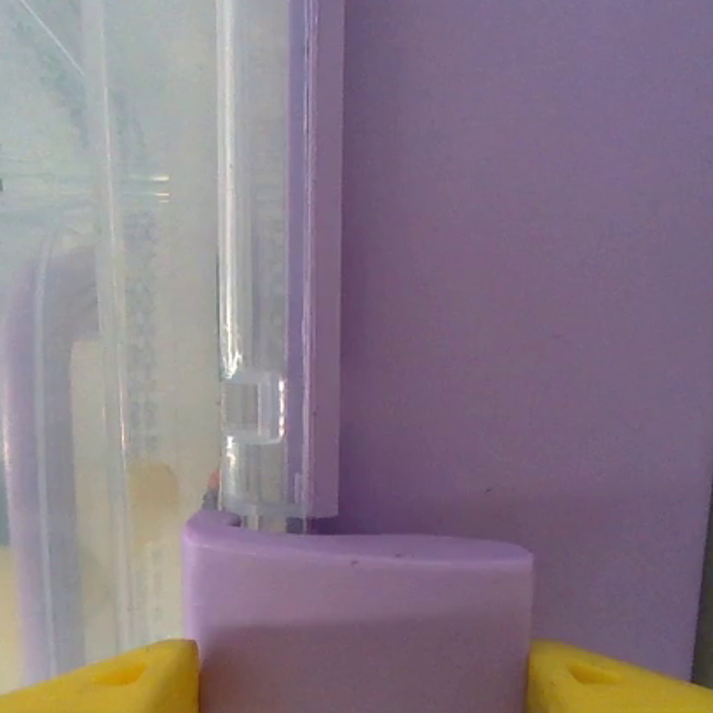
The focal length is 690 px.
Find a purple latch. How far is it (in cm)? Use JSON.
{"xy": [354, 652], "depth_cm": 8.6}
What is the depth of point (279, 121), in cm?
8.8
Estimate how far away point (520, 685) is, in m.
0.09
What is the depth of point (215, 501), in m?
0.10
